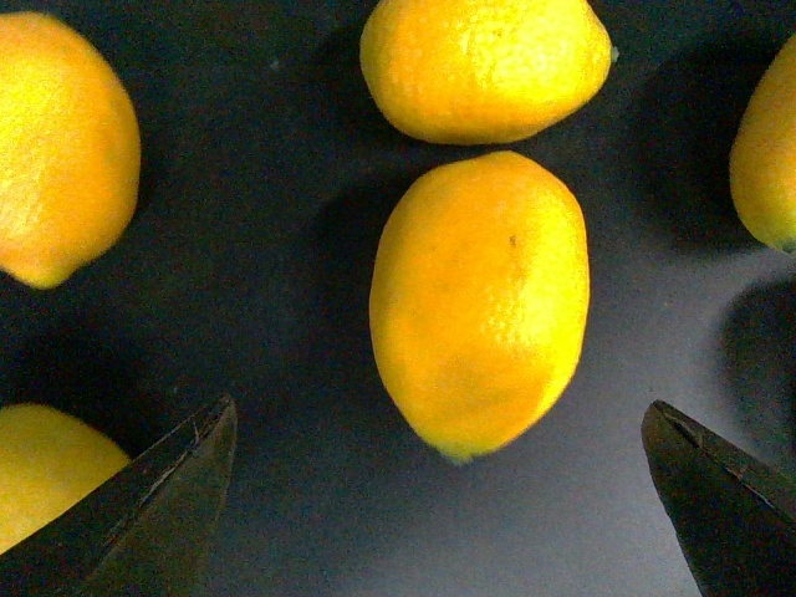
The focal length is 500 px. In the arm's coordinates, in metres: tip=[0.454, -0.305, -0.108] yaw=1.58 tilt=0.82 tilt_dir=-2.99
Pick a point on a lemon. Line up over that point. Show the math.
Lemon: at (479, 300)
Going straight down, the gripper lands at: (445, 423)
Offset right in the image: about 0.009 m
Offset up in the image: about 0.028 m
Image right, in the arm's axes = (cos(yaw), sin(yaw)) = (cos(1.58), sin(1.58)) = (-0.009, 1.000)
Image up, in the arm's axes = (-sin(yaw), cos(yaw)) = (-1.000, -0.009)
Move = offset right * image right + offset up * image up = 0.009 * (-0.009, 1.000) + 0.028 * (-1.000, -0.009) = (-0.028, 0.009) m
New position = tip + move = (0.454, -0.305) + (-0.028, 0.009) = (0.426, -0.296) m
Length of the move = sqrt((-0.028)^2 + 0.009^2) = 0.029 m
Lined up already (within 0.02 m)? 0.029 >= 0.02, so no
